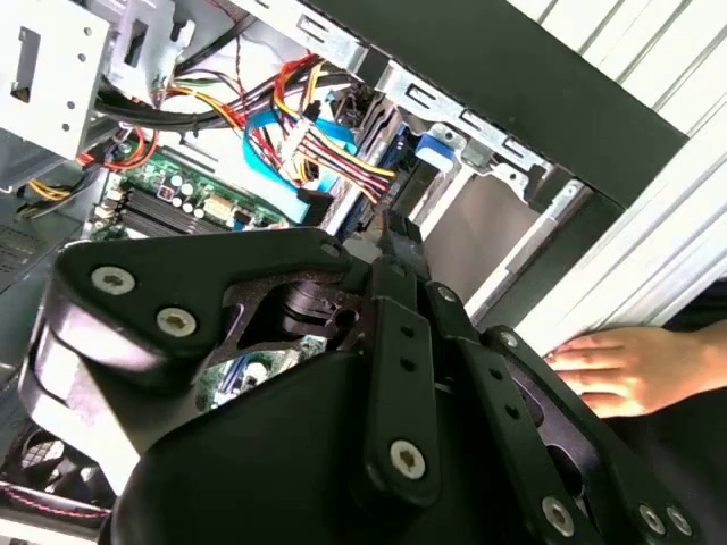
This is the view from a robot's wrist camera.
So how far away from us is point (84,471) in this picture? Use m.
Point (84,471) has a depth from the camera of 0.347 m.
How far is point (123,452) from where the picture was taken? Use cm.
The z-distance from the camera to point (123,452) is 6.6 cm.
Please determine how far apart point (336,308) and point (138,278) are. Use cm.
The estimated distance from point (138,278) to point (336,308) is 5.3 cm.
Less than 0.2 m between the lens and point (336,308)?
Yes
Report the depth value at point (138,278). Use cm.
Seen from the camera, point (138,278) lies at a depth of 7.5 cm.
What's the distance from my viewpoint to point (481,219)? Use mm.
From the lens, point (481,219) is about 306 mm away.
